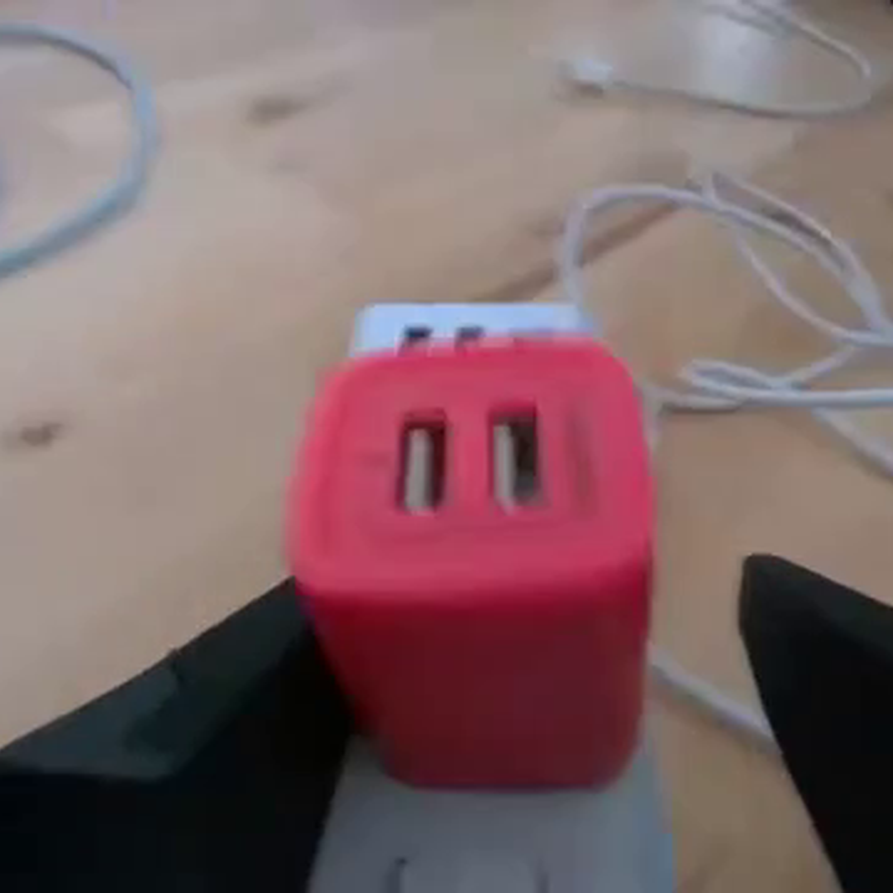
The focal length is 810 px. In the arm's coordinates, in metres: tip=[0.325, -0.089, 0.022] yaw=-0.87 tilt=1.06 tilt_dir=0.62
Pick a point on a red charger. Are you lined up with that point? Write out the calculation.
Red charger: at (472, 559)
Going straight down, the gripper lands at: (554, 593)
Error right in the picture ≈ -0.016 m
Error up in the picture ≈ -0.017 m (as if seen from straight overhead; perspective puts the point's pixel above the landing spot)
Picture right, in the arm's axes = (cos(yaw), sin(yaw)) = (cos(-0.87), sin(-0.87)) = (0.645, -0.764)
Picture up, in the arm's axes = (-sin(yaw), cos(yaw)) = (0.764, 0.645)
Move = error right × picture right + error up × picture up = -0.016 × (0.645, -0.764) + (-0.017) × (0.764, 0.645) = (-0.023, 0.001) m
Goal = tip + move = (0.325, -0.089) + (-0.023, 0.001) = (0.302, -0.088) m
Distance to move = √((-0.023)² + 0.001²) = 0.023 m
Lined up (within 0.02 m)? 0.023 ≥ 0.02, so no
